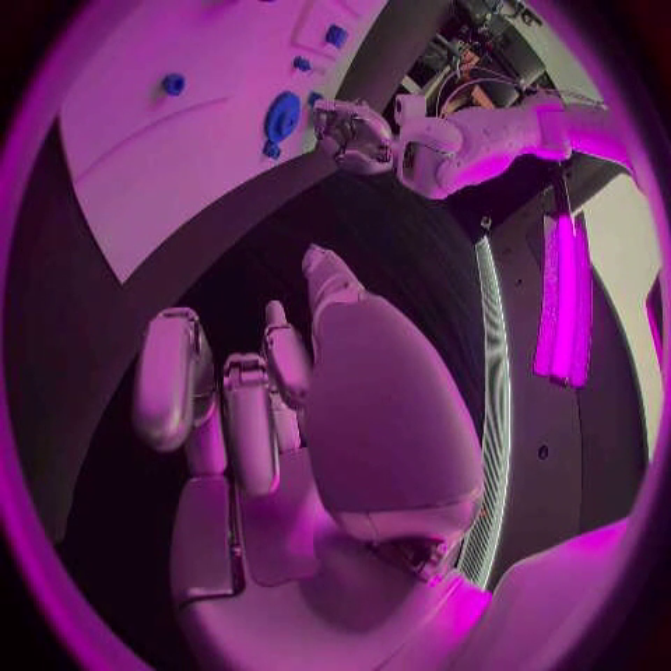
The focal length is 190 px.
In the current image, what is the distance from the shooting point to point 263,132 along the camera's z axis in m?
0.185

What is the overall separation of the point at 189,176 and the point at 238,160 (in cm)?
7.4

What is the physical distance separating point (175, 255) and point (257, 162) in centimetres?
15.6

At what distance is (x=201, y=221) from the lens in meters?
0.203

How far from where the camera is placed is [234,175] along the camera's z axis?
0.199 m

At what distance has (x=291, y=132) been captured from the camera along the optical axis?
205 mm

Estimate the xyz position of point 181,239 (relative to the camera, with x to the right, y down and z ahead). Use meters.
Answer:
(-0.189, -0.097, 0.183)

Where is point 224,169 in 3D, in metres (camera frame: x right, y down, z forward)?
(-0.130, -0.162, 0.176)

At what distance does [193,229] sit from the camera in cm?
19.6

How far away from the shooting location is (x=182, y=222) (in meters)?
0.167

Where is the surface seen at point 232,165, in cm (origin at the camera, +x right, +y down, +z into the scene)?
(-12.4, -17.2, 18.4)

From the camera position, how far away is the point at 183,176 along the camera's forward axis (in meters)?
0.130

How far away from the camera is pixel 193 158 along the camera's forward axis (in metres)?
0.126

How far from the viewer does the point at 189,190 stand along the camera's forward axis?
14.8cm
